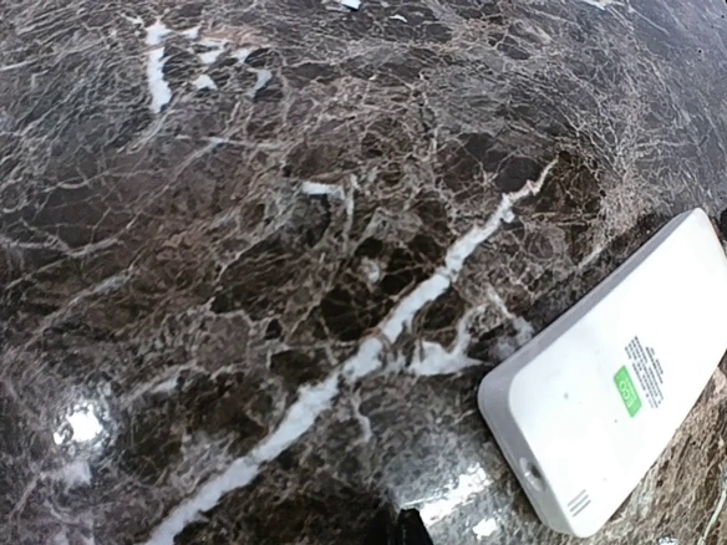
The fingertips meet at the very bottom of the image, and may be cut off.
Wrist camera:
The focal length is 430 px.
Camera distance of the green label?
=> about 107 mm
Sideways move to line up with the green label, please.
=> 64 mm to the right
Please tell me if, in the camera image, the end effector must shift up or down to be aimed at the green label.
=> up
